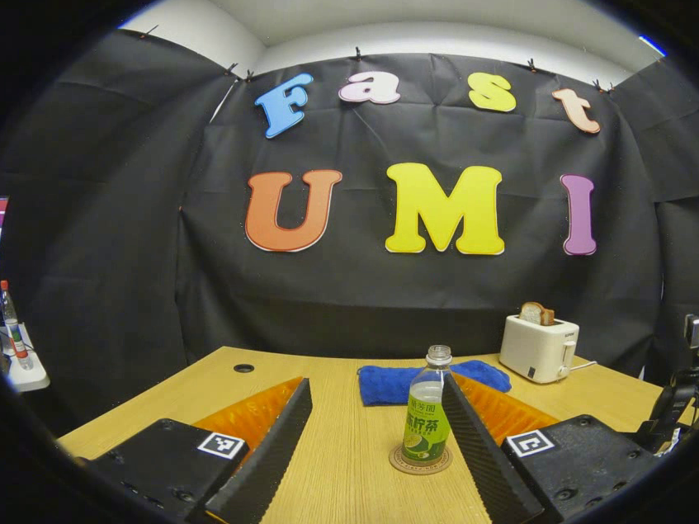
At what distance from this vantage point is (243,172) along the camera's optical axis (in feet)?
2.348

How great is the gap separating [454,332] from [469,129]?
66.6 centimetres

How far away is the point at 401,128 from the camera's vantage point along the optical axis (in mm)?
644

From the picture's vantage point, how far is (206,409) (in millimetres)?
324

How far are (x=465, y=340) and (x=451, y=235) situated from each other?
0.314 metres

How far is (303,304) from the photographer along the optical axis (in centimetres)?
63.6

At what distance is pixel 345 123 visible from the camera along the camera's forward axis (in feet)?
2.229

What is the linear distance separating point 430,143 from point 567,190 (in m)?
0.445

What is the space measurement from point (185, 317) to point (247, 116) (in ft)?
2.563

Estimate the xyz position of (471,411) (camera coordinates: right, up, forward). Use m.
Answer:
(0.054, -0.077, 0.091)

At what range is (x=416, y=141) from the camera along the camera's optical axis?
25.05 inches

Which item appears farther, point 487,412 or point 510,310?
point 510,310

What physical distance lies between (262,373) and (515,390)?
1.773 ft

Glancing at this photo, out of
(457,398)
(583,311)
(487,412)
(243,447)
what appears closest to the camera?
(243,447)

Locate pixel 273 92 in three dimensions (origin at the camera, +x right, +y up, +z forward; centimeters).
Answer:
(-30.3, 71.8, 75.2)

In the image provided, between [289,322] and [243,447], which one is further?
[289,322]

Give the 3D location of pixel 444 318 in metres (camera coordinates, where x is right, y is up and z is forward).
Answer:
(0.234, -0.161, 0.603)

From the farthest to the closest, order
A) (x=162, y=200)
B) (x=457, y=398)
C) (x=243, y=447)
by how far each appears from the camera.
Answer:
(x=162, y=200) > (x=457, y=398) > (x=243, y=447)

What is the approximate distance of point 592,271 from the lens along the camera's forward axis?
19.22 inches

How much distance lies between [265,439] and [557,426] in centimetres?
11.2

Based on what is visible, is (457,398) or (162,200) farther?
(162,200)

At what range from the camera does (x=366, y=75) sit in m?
0.683

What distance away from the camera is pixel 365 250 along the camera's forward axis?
63.1cm
